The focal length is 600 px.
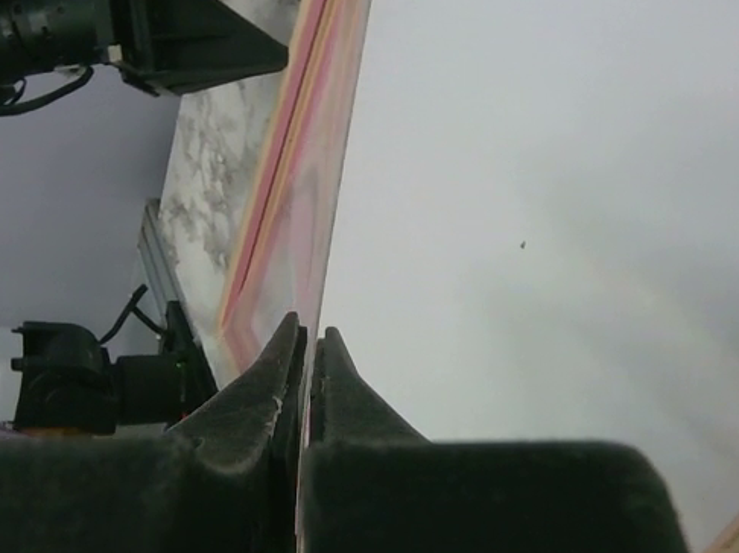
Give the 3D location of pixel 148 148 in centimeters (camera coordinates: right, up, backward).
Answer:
(-26.7, 15.5, -70.3)

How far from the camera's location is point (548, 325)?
21.0cm

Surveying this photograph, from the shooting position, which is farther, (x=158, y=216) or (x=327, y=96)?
(x=158, y=216)

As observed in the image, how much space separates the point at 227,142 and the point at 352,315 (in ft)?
0.827

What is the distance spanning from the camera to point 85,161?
67.9 centimetres

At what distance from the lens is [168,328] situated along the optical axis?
1.974ft

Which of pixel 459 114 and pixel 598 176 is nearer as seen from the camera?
pixel 598 176

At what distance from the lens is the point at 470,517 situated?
3.3 cm

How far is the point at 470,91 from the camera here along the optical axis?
0.812ft

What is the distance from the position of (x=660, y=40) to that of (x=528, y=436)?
0.136 metres

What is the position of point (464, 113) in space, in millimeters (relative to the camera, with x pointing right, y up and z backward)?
(40, 69, -251)

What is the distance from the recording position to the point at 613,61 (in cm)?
19.2

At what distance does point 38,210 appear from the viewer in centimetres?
68.7

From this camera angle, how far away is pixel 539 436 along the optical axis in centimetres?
21.2

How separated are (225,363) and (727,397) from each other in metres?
0.380

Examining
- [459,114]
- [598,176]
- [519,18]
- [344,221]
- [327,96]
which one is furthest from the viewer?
[327,96]

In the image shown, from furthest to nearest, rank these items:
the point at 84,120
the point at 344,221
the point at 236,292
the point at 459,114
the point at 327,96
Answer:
the point at 84,120
the point at 236,292
the point at 327,96
the point at 344,221
the point at 459,114

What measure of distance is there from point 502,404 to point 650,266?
3.04 inches

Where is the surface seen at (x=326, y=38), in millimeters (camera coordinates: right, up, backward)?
(-26, 142, -350)

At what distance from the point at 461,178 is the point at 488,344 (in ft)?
0.229

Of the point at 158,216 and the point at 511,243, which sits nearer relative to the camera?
the point at 511,243

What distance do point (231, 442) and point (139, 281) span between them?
742mm

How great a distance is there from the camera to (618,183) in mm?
189
